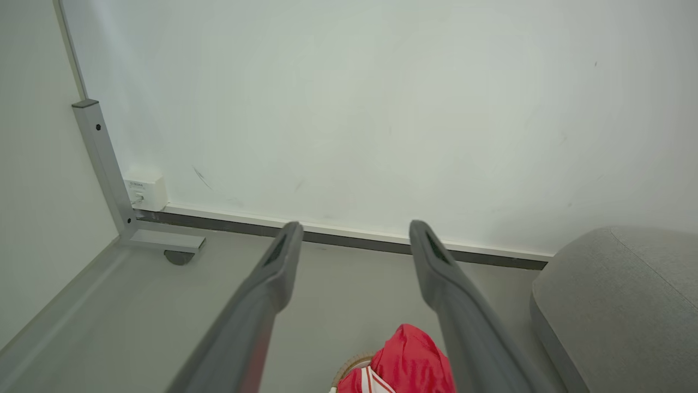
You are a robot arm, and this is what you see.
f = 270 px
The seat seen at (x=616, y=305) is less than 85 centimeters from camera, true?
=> yes
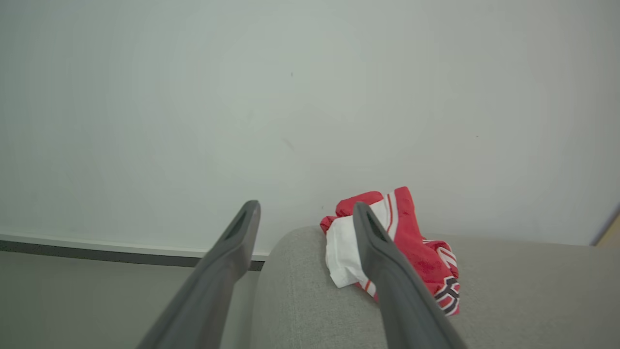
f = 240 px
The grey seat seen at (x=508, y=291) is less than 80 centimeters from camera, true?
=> yes
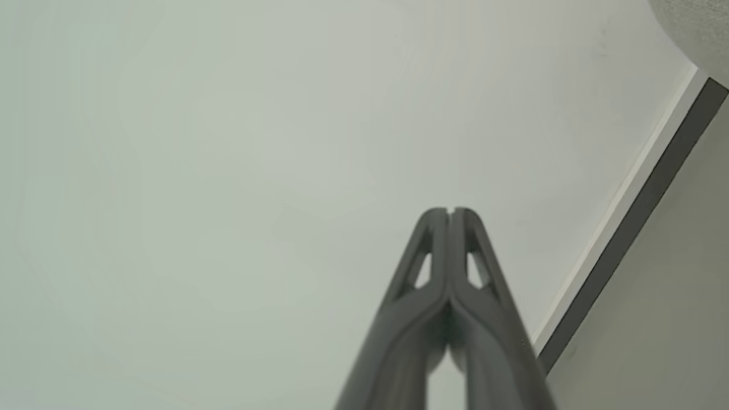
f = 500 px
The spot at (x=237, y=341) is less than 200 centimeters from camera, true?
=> yes
